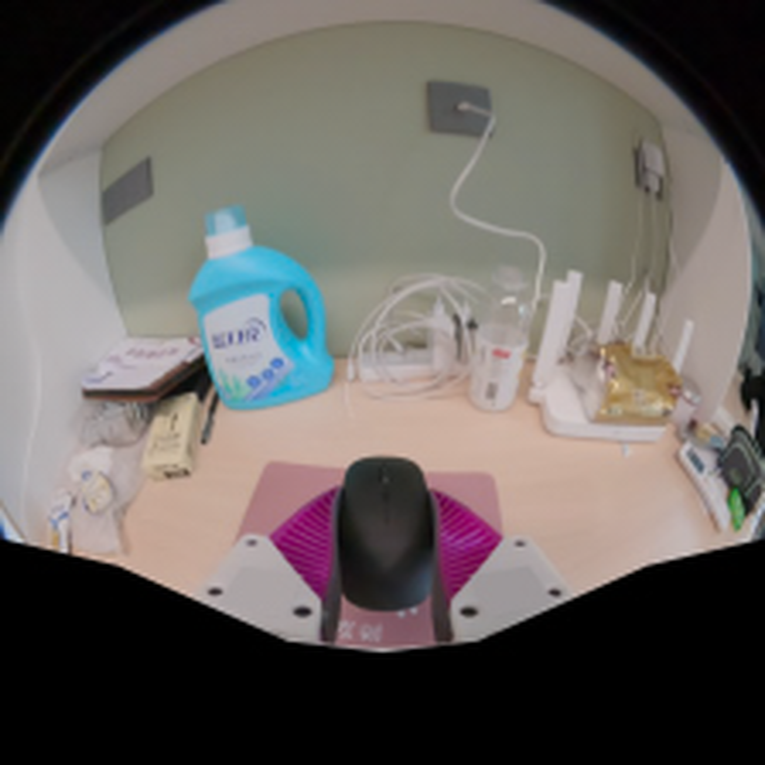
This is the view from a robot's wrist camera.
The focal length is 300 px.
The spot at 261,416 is 0.000 m above the table.
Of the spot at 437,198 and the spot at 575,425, the spot at 437,198 is higher.
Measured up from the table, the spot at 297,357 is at 0.067 m.
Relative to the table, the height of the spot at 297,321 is 0.086 m.
